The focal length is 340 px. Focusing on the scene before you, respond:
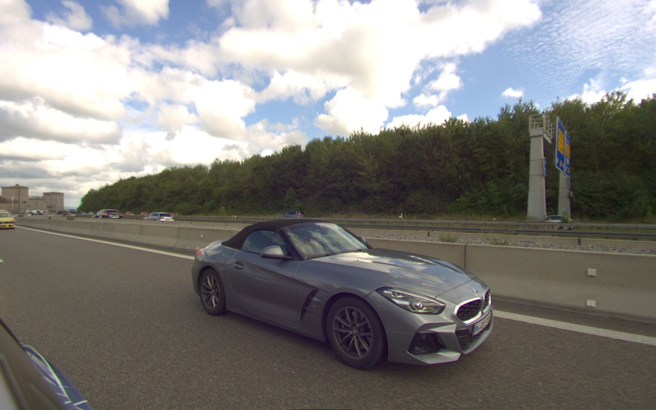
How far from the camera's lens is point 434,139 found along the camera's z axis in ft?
168

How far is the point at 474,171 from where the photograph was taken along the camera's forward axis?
47498mm

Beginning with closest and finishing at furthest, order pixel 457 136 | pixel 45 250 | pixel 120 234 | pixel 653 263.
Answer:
pixel 653 263 → pixel 45 250 → pixel 120 234 → pixel 457 136

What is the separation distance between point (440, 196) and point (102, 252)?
150ft

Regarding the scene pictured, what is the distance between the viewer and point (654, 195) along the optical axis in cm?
3475

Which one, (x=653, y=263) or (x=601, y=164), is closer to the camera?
(x=653, y=263)

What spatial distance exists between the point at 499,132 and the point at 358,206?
24.9 metres

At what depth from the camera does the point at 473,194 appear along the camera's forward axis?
153ft

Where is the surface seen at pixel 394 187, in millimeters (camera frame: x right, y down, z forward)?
(11519, -2500, 54544)

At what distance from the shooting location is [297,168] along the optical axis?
73048 millimetres

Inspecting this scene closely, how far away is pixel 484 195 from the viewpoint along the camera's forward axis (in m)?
47.1

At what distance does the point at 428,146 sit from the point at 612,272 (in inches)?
1892

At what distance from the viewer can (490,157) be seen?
4984cm

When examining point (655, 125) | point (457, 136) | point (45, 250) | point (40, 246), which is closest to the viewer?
point (45, 250)

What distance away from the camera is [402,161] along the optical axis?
57.8 m

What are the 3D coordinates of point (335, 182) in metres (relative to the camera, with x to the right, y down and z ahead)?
(2.20, -3.71, 60.51)

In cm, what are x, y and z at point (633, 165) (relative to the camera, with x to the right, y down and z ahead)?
(3516, -425, 3856)

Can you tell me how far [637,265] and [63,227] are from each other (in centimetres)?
2966

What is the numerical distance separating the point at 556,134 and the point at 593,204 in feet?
48.7

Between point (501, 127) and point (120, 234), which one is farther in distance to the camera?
point (501, 127)

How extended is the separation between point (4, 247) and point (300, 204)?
54652 mm

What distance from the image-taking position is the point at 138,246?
43.7 ft

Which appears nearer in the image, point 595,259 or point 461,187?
point 595,259
